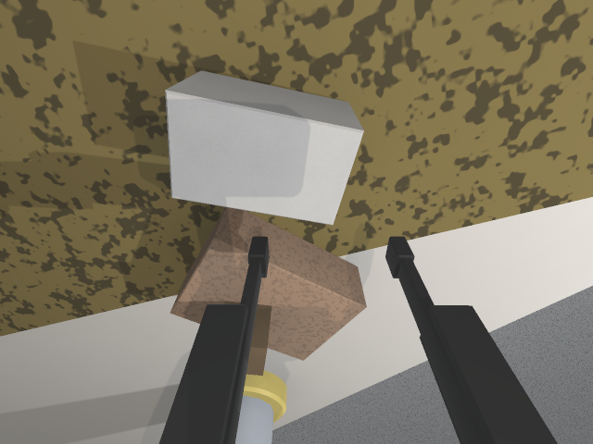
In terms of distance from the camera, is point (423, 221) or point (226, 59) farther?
point (423, 221)

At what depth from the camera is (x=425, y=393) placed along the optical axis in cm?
172.3

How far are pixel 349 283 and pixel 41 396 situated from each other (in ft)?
1.300

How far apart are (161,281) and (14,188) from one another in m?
0.106

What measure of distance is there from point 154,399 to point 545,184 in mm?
419

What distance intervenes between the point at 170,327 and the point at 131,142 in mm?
171

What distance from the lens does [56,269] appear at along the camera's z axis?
21.8 cm

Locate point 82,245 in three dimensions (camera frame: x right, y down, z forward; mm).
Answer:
(-149, 16, 204)

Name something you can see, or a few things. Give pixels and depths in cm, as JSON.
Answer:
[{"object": "box", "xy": [259, 147], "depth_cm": 11.3}]

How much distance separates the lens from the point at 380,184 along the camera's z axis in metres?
0.174

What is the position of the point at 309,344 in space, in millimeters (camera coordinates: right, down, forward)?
(9, 86, 204)

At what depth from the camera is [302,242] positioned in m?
0.194

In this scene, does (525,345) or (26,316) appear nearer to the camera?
(26,316)

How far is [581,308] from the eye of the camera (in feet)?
4.163

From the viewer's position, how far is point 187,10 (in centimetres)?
12.7

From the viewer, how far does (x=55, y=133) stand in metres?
0.159

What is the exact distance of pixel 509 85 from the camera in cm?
14.2
